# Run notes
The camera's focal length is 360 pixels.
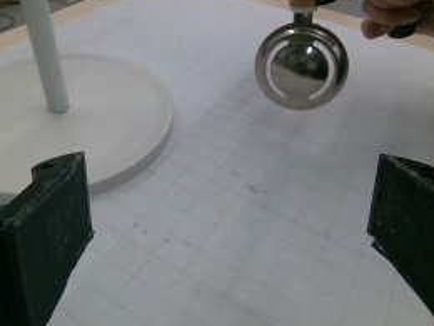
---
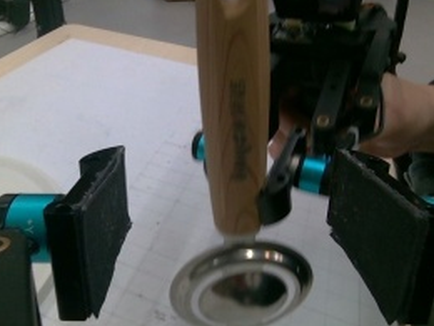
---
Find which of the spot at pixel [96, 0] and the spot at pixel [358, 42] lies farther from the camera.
The spot at pixel [96, 0]
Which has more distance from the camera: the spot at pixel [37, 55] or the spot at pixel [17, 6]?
The spot at pixel [17, 6]
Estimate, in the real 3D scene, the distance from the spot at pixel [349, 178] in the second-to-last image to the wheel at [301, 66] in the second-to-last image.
10.2 cm
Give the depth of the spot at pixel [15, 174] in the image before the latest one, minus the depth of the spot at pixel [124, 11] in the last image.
-218.5 cm
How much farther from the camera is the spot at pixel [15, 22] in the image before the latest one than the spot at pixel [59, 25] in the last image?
47.8 cm
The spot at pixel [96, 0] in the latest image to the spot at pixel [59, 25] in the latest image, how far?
143.1 cm
